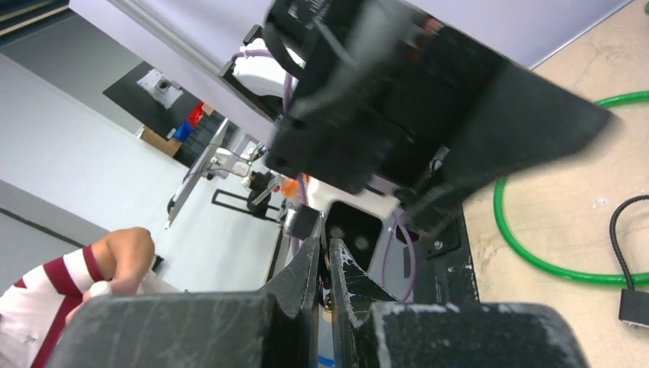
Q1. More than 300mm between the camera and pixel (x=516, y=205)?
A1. yes

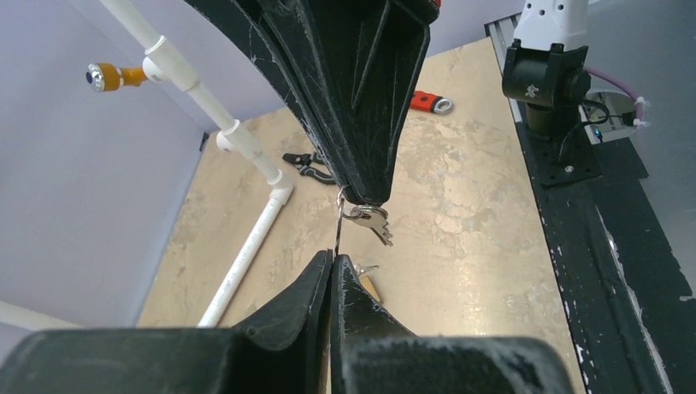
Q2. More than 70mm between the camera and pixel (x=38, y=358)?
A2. no

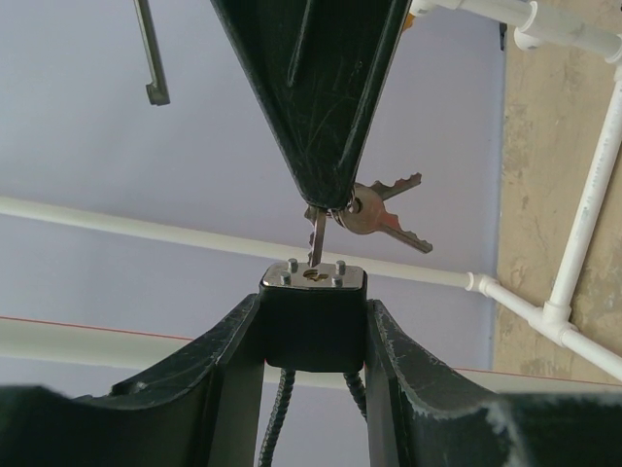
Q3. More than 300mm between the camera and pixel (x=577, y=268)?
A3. yes

